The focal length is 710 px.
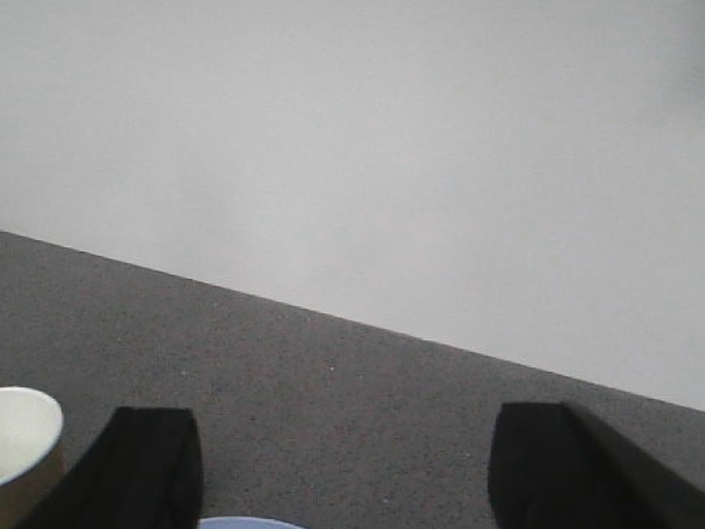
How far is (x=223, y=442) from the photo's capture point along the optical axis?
577 millimetres

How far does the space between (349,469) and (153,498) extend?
478 millimetres

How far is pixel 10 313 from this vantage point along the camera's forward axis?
0.767m

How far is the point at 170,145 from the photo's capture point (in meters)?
0.760

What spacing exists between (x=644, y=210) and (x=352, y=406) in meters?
0.291

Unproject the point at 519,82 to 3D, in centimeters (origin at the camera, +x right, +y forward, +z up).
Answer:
(13.4, 56.7, 14.6)

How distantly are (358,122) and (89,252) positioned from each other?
44.0 centimetres

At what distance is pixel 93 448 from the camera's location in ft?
0.330

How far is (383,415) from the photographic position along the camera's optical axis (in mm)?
605

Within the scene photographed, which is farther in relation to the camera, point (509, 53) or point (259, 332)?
point (259, 332)

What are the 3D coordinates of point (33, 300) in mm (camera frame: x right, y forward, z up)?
(-359, 792, -41)

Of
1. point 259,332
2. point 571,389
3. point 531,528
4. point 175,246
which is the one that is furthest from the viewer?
point 175,246

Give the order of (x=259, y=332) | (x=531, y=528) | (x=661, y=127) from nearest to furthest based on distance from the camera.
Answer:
(x=531, y=528), (x=661, y=127), (x=259, y=332)

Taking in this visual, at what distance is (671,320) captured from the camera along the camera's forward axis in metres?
0.591

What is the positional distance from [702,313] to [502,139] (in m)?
0.214

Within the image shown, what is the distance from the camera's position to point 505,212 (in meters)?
0.617

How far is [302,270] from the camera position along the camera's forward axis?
0.752m

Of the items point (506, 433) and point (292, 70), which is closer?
point (506, 433)

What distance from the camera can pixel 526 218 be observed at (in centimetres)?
61.0

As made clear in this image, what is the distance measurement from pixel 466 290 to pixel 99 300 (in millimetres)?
410

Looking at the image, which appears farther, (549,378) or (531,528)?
(549,378)

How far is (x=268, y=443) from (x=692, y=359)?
36.1cm

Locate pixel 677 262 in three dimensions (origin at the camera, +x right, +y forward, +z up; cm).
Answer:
(25.9, 56.9, 0.2)
